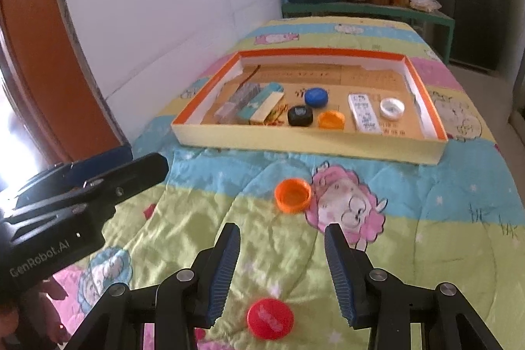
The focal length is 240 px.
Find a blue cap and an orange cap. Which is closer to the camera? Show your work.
Blue cap: at (316, 96), depth ≈ 28.4 cm
Orange cap: at (292, 195), depth ≈ 20.5 cm
Comparison: 20.5 < 28.4
Closer: orange cap
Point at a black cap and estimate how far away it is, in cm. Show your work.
Position in the image: (301, 115)
Endpoints: (287, 116), (313, 116)
Apparent size = 313 - 287 = 26 px
True size ≈ 2.9 cm
Depth = focal length · true size / apparent size = 240 · 2.9 / 26 = 26.8 cm
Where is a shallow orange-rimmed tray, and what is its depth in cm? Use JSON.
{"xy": [307, 145], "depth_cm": 23.1}
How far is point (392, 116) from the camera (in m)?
0.257
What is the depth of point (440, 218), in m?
0.171
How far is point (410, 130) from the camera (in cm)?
24.8
